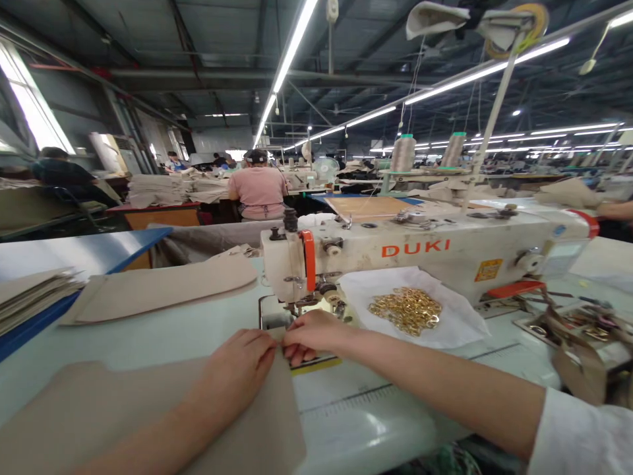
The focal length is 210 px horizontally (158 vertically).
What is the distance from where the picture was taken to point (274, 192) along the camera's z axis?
1578 millimetres

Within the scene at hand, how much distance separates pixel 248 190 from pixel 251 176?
0.132 meters

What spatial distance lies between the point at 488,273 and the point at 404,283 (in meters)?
0.161

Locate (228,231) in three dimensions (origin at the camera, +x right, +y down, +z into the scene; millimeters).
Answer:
(-418, -43, 1026)

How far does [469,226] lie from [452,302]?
0.179 meters

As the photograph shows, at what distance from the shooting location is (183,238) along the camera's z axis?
3.329ft

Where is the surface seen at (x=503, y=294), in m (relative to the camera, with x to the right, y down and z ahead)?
(0.319, 0.128, 0.355)

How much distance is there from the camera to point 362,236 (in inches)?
10.49

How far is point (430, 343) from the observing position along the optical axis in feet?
1.002

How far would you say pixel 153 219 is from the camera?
1558 mm

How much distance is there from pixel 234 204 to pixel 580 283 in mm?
2157

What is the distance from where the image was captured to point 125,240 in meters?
2.457

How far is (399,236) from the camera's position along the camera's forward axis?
27.6 centimetres

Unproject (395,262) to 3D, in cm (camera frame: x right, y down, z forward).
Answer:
(10.9, 4.5, 29.1)

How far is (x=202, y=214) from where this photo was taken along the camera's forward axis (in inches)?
63.21

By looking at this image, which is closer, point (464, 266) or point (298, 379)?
point (298, 379)

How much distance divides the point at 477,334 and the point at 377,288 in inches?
7.32

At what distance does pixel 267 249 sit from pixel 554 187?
66.45 inches

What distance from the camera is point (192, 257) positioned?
108.9cm
